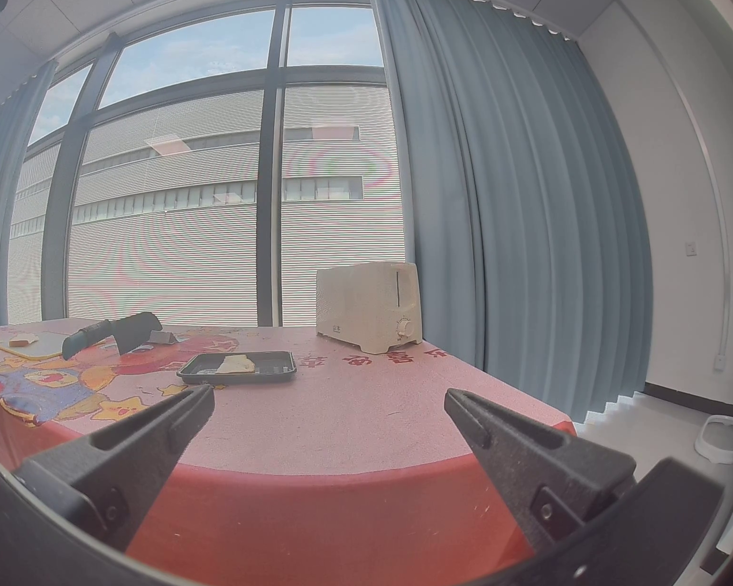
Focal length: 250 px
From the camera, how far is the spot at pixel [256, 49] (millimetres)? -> Approximately 940 mm
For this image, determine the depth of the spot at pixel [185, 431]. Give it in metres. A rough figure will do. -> Approximately 0.07 m
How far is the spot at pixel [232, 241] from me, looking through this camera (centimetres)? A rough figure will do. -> Approximately 99 cm
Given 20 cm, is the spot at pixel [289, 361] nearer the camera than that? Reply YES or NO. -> NO
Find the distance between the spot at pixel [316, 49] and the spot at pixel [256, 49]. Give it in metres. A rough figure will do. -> Approximately 0.36 m
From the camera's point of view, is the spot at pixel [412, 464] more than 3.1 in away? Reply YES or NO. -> YES
